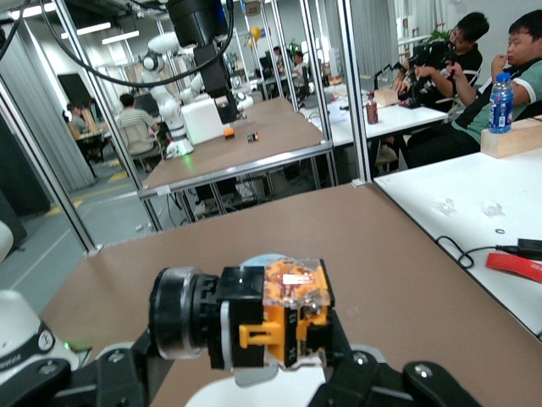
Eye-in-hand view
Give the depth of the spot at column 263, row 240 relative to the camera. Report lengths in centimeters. 110.5 cm
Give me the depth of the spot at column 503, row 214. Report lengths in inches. 36.5 in
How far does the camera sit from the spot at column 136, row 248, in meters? 1.264 m
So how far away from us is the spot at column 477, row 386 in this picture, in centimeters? 53.5 cm
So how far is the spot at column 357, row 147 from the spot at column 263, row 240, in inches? 20.5 in
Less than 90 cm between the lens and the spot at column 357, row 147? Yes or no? no
